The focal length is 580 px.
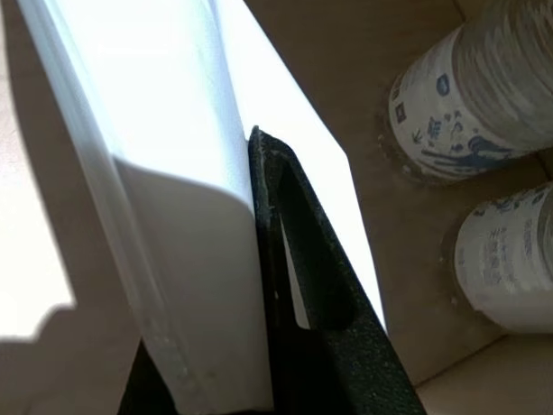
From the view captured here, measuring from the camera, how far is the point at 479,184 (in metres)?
0.35

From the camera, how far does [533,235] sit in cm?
26.6

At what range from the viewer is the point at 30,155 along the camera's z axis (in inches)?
10.79

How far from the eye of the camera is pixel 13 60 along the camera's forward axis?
11.01 inches

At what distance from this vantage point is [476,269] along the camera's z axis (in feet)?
0.98

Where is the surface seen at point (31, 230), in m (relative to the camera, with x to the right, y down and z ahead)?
(-0.118, 0.011, 0.268)

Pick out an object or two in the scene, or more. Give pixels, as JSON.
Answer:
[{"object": "bag", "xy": [146, 76]}]

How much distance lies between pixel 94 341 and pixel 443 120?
19.2 centimetres

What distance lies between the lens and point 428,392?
0.31 metres

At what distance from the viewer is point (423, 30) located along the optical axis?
0.37 metres

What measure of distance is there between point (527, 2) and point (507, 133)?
54 mm

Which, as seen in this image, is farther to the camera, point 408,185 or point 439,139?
point 408,185

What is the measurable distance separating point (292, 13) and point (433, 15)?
0.09 m

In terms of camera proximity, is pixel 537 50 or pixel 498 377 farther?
pixel 498 377

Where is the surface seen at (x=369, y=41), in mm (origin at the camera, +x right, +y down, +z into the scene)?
(54, -100, 352)

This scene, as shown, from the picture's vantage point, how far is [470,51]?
25.7 centimetres

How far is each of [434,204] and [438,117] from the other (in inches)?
2.96

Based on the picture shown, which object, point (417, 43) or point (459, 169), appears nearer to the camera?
point (459, 169)
